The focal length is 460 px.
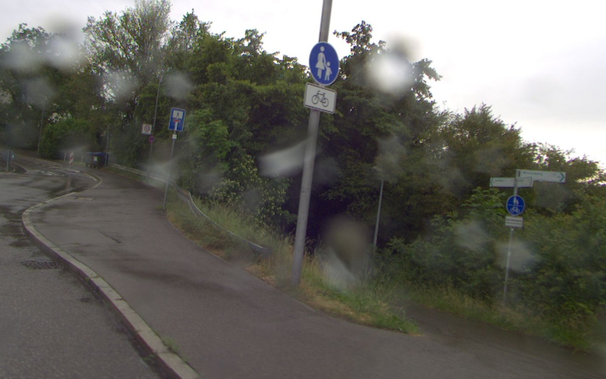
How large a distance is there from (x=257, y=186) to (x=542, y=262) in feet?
27.9

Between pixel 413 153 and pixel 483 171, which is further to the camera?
pixel 413 153

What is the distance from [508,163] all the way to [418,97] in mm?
6070

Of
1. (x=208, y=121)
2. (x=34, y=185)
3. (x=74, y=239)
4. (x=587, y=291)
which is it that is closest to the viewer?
(x=74, y=239)

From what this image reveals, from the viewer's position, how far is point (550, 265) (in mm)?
9624

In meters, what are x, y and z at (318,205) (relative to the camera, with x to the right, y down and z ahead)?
(0.83, 0.82, 24.77)

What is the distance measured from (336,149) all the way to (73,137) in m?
35.6

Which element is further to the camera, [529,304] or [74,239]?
[529,304]

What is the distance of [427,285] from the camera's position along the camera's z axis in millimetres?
12831

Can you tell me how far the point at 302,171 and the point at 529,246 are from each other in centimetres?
1167

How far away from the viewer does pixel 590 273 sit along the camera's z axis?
830 cm

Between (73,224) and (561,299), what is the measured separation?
10025mm

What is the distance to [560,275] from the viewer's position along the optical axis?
9151 millimetres

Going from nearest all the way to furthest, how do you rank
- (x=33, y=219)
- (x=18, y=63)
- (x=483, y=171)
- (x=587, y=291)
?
(x=587, y=291)
(x=33, y=219)
(x=483, y=171)
(x=18, y=63)

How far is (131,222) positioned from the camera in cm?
1042

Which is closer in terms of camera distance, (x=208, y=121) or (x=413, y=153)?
(x=208, y=121)

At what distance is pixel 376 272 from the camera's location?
1448 cm

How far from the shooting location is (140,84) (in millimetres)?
38278

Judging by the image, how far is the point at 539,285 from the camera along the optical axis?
957cm

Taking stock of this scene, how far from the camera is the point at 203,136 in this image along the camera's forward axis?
1315 cm

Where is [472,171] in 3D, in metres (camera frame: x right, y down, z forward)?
(5.79, -0.61, 16.11)

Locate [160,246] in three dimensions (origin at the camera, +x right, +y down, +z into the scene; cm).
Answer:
(-261, 100, 818)

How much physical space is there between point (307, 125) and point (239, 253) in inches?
382
